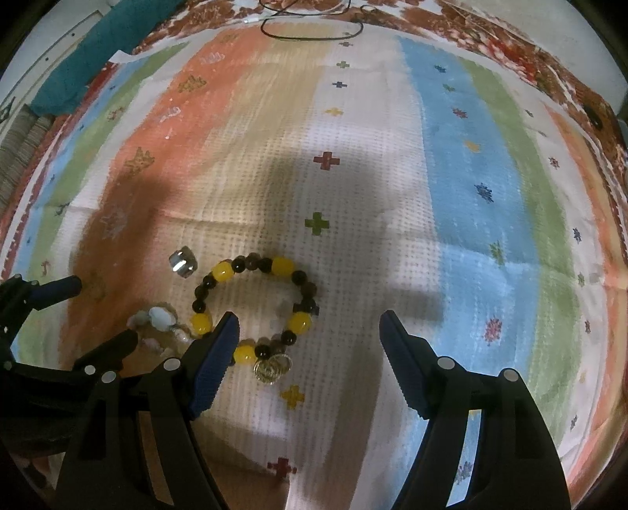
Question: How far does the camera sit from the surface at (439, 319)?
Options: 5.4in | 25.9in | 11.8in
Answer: 5.4in

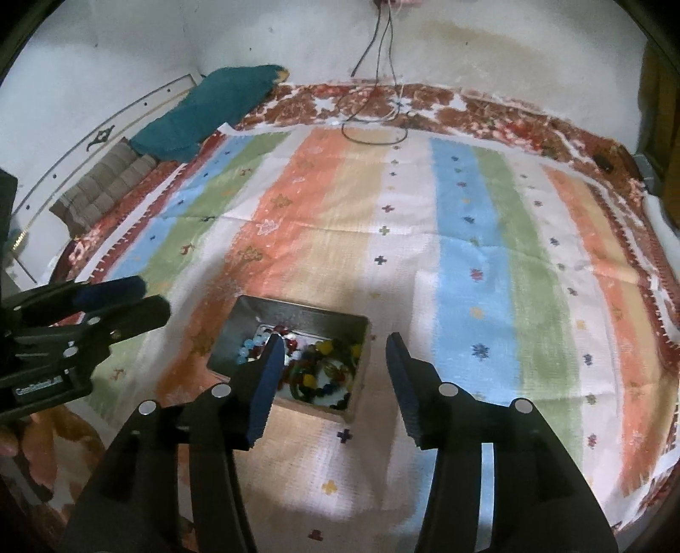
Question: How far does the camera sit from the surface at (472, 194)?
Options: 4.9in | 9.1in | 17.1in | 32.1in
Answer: 17.1in

